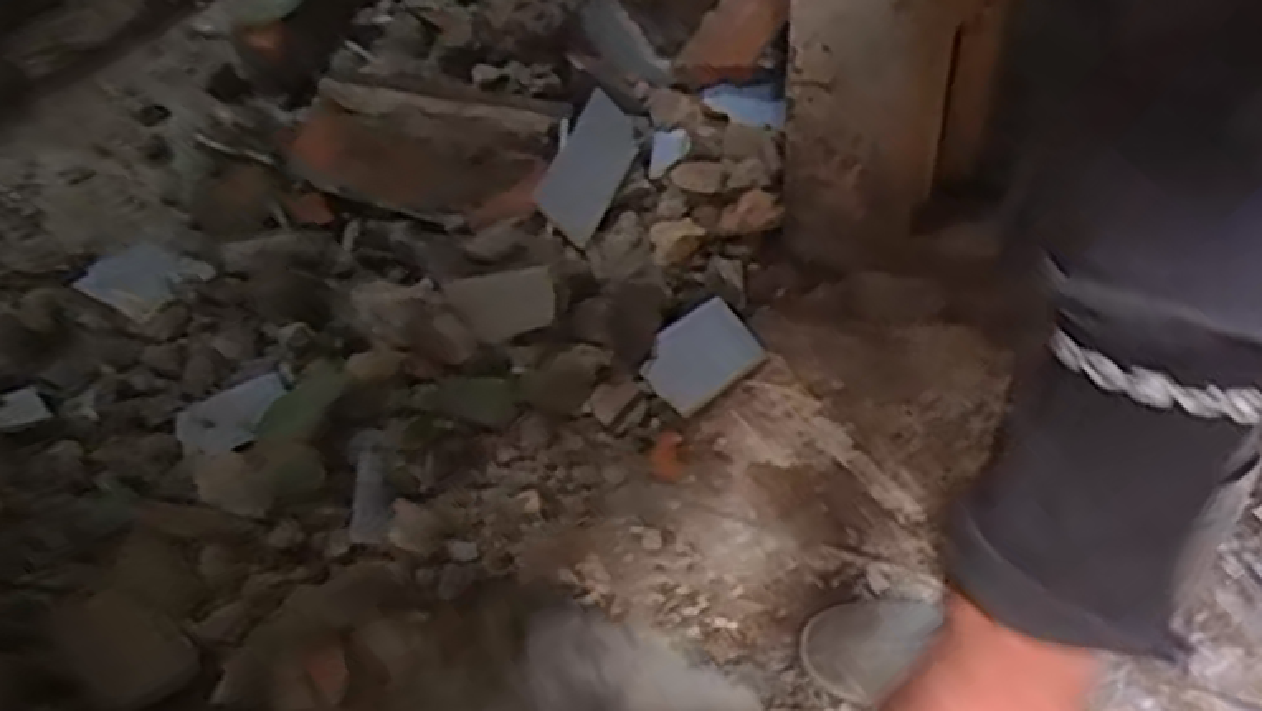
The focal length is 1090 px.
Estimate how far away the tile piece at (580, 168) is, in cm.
132.9
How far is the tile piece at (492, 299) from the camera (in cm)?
119.3
